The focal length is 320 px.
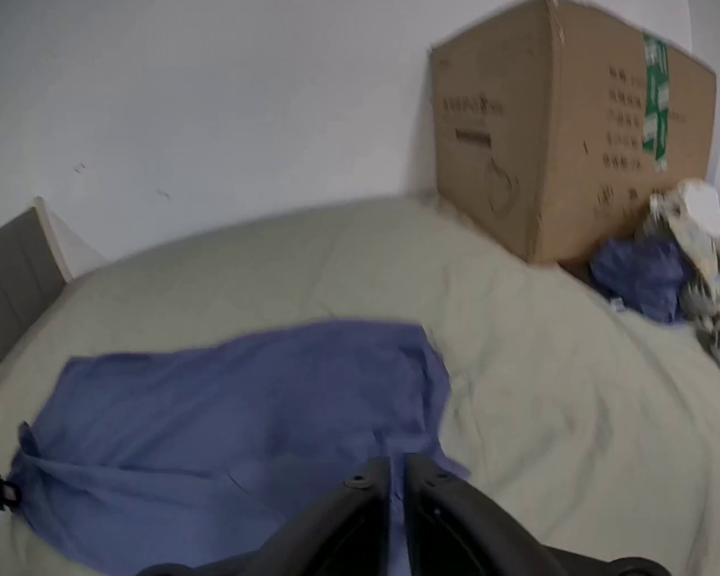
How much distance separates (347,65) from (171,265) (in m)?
0.767

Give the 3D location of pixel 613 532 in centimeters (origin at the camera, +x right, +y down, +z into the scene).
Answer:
(20.0, 19.5, 14.6)

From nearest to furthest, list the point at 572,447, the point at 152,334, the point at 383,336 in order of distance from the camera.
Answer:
the point at 572,447 → the point at 383,336 → the point at 152,334

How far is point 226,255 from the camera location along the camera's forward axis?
75.4 cm

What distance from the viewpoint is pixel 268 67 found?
81.5 centimetres

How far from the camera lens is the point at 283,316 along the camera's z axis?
1.585ft

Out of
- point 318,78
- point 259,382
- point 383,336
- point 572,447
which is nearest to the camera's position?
point 572,447

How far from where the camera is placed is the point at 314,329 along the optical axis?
39.9cm

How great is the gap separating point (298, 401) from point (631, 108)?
69.7cm

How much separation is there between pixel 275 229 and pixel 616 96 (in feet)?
2.757

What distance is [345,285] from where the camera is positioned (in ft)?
1.763

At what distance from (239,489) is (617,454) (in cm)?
36.0

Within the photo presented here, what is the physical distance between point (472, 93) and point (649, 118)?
0.397 metres

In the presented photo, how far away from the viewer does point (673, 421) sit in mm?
208

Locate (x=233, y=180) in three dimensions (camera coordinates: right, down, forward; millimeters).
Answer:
(-418, -356, 974)

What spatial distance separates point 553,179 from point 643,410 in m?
0.380

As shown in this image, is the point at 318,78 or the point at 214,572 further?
the point at 318,78

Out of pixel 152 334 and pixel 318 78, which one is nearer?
pixel 152 334

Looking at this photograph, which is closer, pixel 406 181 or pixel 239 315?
pixel 239 315

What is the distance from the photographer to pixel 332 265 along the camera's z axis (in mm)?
609

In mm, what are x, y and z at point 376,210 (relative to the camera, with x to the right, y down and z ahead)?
(44, -218, 887)

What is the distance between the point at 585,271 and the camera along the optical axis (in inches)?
19.18

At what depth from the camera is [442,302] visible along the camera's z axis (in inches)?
18.13
